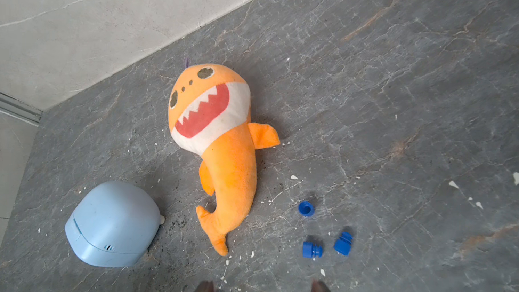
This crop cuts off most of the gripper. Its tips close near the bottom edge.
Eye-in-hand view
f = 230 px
Q: How far from the tips of my gripper is the small bright blue plastic stoppers located at [311, 249]? A rough figure will do.
A: Something like 17 centimetres.
Q: How far from the tips of my gripper is the pale blue rounded cup located at [112, 223]? A rough figure will do.
A: Something like 27 centimetres.
Q: How far from the tips of my gripper is the orange shark plush toy located at [227, 165]? A rough figure will do.
A: Something like 18 centimetres.
